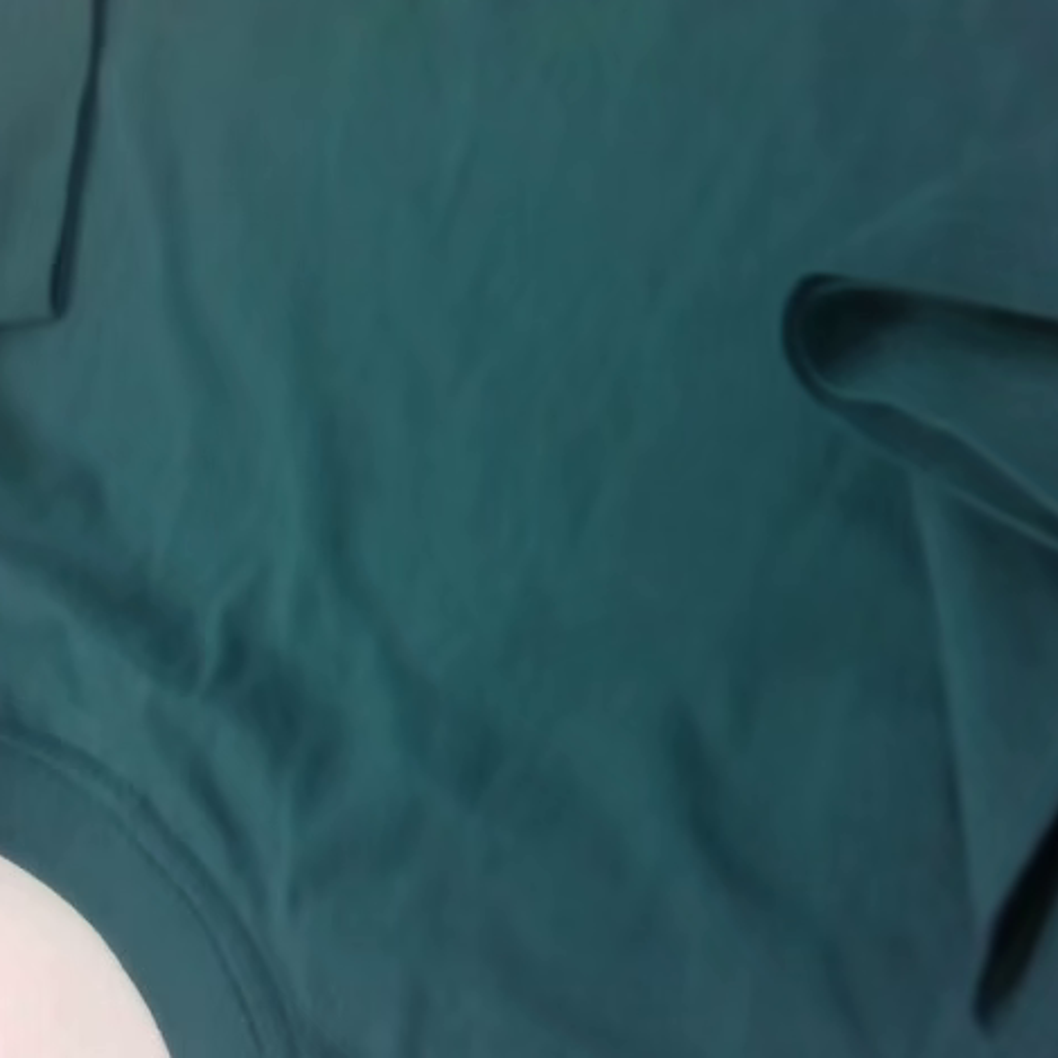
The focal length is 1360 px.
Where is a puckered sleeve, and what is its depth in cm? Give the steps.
Pixel: (993, 404)
Edge pixels: (1000, 152), (1000, 975)
Apparent size = 975 - 152 = 823 px
Physical size ≈ 13.6 cm
Depth = focal length × physical size / apparent size = 1360 × 13.6 / 823 = 22.5 cm
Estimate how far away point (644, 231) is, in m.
0.278
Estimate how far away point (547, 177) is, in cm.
29.7
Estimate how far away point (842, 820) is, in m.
0.223
